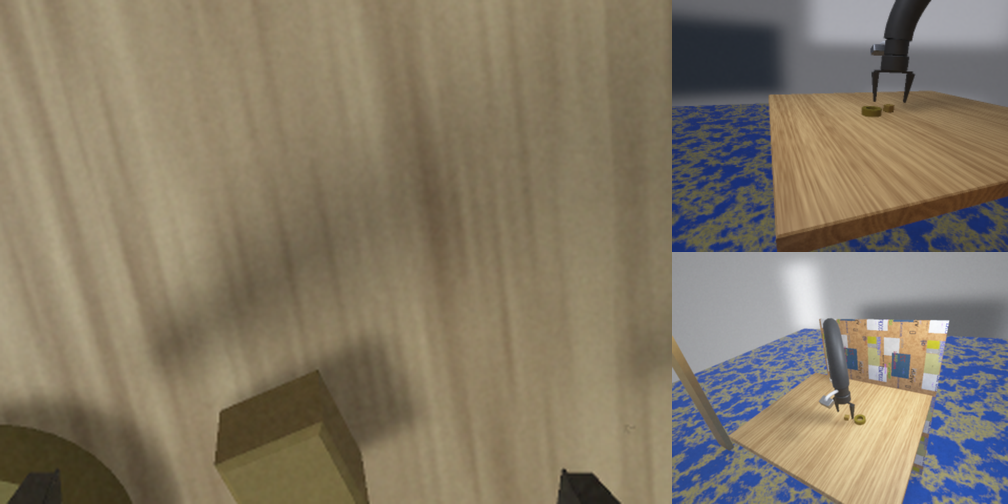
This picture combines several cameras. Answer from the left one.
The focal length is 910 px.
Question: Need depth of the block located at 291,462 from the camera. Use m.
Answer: 0.170 m.

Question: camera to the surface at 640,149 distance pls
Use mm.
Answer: Looks like 176 mm.

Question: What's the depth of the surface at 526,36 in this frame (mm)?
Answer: I'd say 166 mm.

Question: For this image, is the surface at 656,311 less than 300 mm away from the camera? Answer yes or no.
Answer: yes

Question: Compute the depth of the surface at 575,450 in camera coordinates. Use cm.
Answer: It's about 20.0 cm away.

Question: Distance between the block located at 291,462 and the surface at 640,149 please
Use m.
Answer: Approximately 0.088 m.

